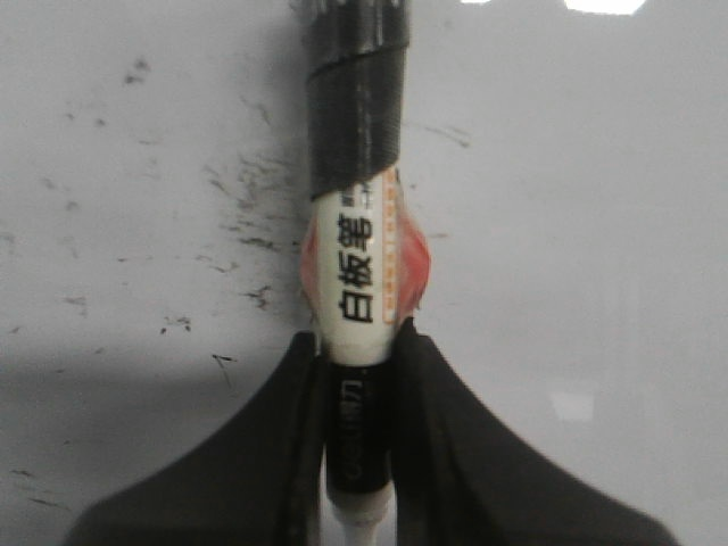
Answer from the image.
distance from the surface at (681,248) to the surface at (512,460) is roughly 9.9 centimetres
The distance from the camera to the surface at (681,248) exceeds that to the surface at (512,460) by 7.1 centimetres.
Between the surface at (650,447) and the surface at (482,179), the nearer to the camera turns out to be the surface at (482,179).
